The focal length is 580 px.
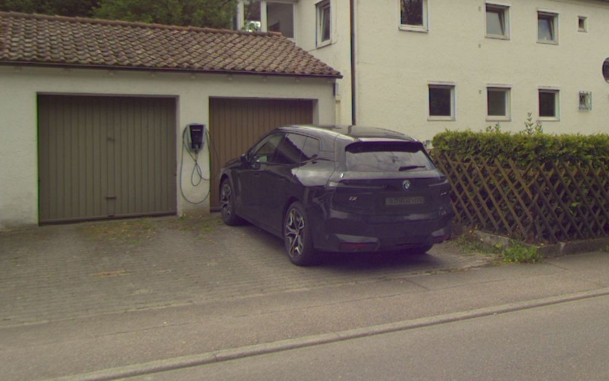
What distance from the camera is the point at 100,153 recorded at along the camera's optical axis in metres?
10.5

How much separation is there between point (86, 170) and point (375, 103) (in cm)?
986

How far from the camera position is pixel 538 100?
74.5ft

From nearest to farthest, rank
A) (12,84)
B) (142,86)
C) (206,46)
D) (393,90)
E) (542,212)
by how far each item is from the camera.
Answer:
(542,212) → (12,84) → (142,86) → (206,46) → (393,90)

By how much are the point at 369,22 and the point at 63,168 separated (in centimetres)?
1065

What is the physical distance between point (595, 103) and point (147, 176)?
18716mm

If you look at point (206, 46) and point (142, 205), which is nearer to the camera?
point (142, 205)

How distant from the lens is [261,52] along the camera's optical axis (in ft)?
40.5

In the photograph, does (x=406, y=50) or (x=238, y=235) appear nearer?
(x=238, y=235)

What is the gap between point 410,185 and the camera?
690 cm

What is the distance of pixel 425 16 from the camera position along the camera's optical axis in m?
18.6

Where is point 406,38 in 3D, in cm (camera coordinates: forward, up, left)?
(1829, 472, -330)

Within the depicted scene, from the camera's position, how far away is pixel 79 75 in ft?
32.9

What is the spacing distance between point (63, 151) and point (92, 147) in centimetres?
44

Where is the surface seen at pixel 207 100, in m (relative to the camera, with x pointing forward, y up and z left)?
(11.26, 1.67, 1.84)

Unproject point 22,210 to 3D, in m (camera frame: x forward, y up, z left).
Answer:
(9.89, -0.28, 4.48)

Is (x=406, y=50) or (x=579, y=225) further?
(x=406, y=50)

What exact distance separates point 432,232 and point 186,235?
3.75 metres

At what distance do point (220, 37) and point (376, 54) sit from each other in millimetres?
6354

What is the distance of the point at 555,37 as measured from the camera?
69.3 ft

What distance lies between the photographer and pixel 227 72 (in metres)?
11.0

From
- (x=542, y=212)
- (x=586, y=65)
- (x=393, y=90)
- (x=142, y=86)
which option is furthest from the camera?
(x=586, y=65)

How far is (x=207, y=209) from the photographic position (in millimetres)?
11131
